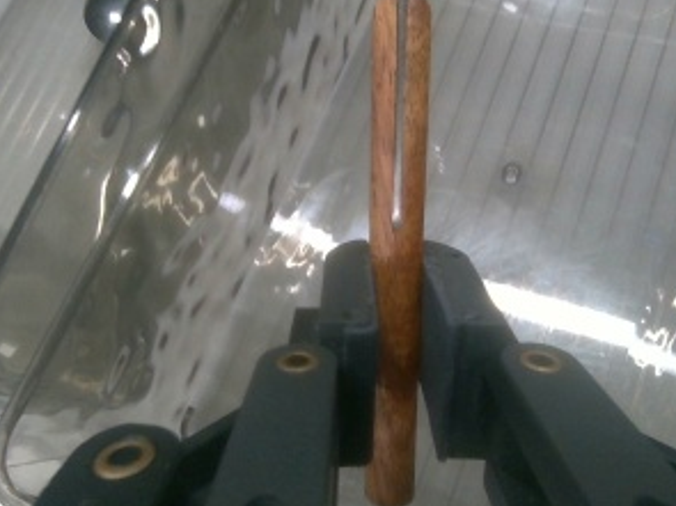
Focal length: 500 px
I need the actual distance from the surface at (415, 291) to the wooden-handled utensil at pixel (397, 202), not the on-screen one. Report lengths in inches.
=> They're about 0.7 in apart.
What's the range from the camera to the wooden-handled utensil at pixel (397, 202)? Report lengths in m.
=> Around 0.090 m.
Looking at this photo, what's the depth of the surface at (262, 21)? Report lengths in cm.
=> Roughly 13.4 cm from the viewpoint.
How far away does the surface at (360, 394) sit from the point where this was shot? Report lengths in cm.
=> Looks like 7.4 cm.
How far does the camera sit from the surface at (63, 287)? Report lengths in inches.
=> 5.3 in from the camera.
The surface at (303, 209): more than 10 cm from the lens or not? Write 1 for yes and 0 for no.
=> 1
